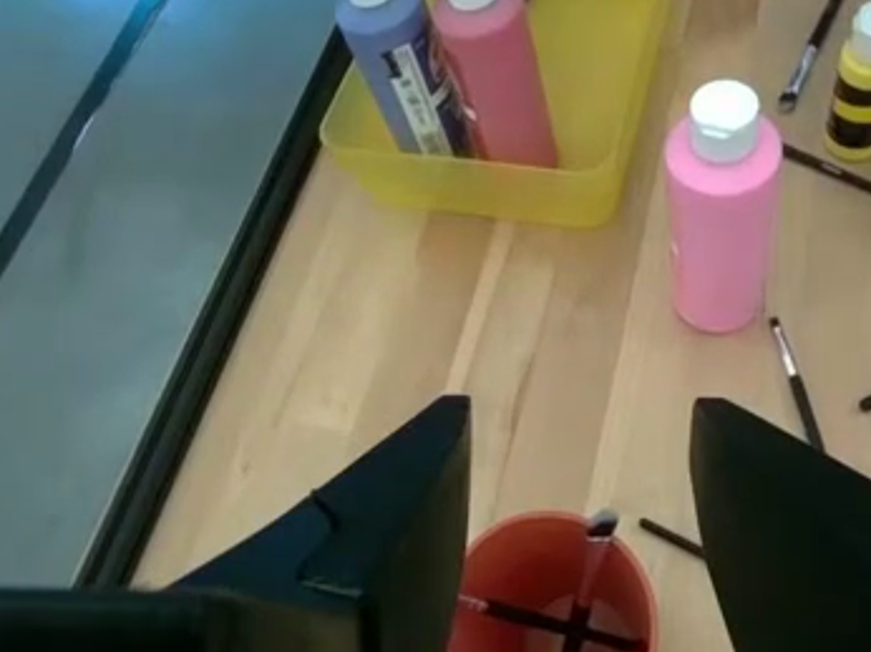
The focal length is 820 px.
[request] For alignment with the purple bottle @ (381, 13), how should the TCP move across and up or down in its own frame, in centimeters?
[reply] 7.7 left, then 4.6 up
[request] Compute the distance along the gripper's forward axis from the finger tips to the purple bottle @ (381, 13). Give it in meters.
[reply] 0.361
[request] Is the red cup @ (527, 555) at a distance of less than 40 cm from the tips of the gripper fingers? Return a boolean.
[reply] true
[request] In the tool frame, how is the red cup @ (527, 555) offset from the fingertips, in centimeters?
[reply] 0.1 left, then 15.9 down, then 17.9 forward
